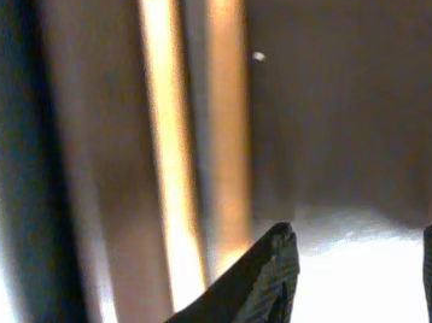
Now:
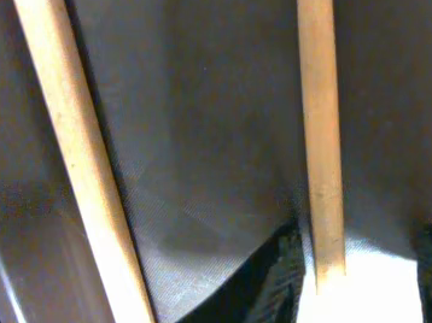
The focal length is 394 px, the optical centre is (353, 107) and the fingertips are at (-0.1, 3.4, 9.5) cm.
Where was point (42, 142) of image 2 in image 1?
[141, 129]
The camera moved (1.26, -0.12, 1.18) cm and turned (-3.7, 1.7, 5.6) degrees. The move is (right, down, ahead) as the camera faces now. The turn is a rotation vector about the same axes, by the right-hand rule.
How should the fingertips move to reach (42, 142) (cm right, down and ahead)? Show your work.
In image 1: (141, 129)
Lens distortion: small
With the camera's turn undone = (141, 129) rotated by (3.7, -1.7, -5.6) degrees = (128, 125)
Parallax in x = 128 - 42 = 86 px
Pixels from centre = 128 - 353 = -225 px
Depth = (focal length × move right - pixels from centre × move ahead) / parallax = (394 × 1.26 - (-225) × 1.18) / 86 = (496.44 - (-265.5)) / 86 = 761.94 / 86 = 8.9 cm
Right of the camera = (x - centre x) × depth / focal length = (42 - 353) × 8.9 / 394 = -7.0 cm
Down from the camera = (y - centre y) × depth / focal length = (142 - 107) × 8.9 / 394 = 0.8 cm
Offset = (right, down, depth) - fingertips = (-7.0, 0.8, 8.9) - (-0.1, 3.4, 9.5) = (-6.9, -2.6, -0.6) cm
Is that point where the fingertips would close? no
